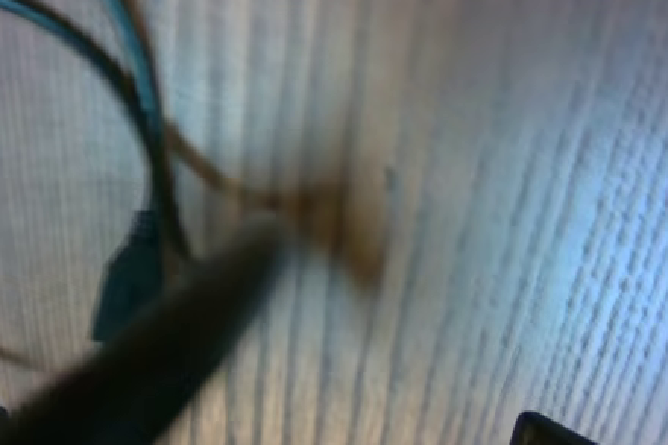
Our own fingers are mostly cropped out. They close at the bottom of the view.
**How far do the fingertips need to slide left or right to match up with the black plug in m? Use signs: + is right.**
-0.041

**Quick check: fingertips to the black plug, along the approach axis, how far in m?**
0.055

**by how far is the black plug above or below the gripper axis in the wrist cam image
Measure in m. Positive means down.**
-0.003

